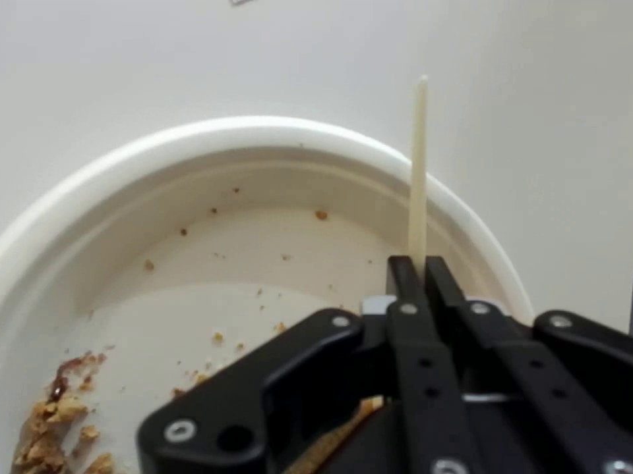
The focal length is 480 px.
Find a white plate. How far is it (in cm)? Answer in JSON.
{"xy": [60, 297], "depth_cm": 15.4}
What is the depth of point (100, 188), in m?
0.153
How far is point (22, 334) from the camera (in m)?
0.146
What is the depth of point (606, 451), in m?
0.072
